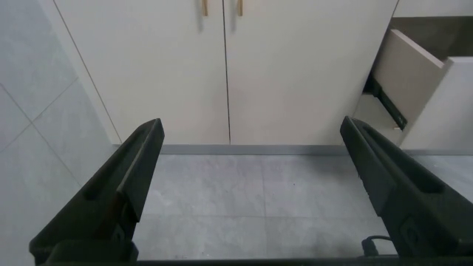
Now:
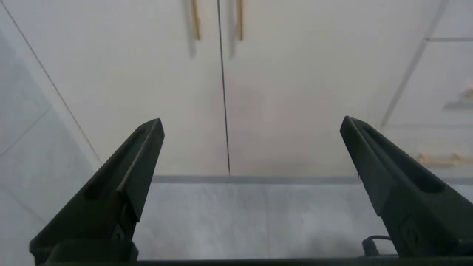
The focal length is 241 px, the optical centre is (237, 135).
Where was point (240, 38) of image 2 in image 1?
[240, 14]
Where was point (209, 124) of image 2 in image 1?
[213, 93]
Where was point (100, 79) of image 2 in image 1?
[122, 51]
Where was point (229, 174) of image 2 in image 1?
[229, 143]
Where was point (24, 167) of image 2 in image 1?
[58, 124]
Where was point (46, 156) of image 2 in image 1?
[73, 118]
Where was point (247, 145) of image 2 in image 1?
[245, 113]
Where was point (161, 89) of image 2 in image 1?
[173, 60]
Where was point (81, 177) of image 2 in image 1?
[100, 143]
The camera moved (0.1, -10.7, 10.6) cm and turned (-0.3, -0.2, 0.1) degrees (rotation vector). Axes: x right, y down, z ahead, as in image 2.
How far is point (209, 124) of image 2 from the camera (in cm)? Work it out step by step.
Match in image 1: (213, 93)
Lens distortion: small
Corrected for the turn = (213, 93) rotated by (0.3, 0.2, -0.1) degrees = (214, 92)
Parallax in y = 92 - 124 = -32 px
Pixels from centre = 92 - 135 = -43 px
Depth = (focal length · move down - pixels from centre · move ahead) / parallax = (241 · (-10.7) - (-43) · 10.6) / (-32) = (-2578.7 - (-455.8)) / (-32) = -2122.9 / (-32) = 66.3 cm
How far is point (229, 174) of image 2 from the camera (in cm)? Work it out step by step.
Match in image 1: (229, 143)
Lens distortion: small
Corrected for the turn = (229, 143) rotated by (0.3, 0.2, -0.1) degrees = (230, 142)
Parallax in y = 142 - 174 = -32 px
Pixels from centre = 142 - 135 = 7 px
Depth = (focal length · move down - pixels from centre · move ahead) / parallax = (241 · (-10.7) - 7 · 10.6) / (-32) = (-2578.7 - 74.2) / (-32) = -2652.9 / (-32) = 82.9 cm
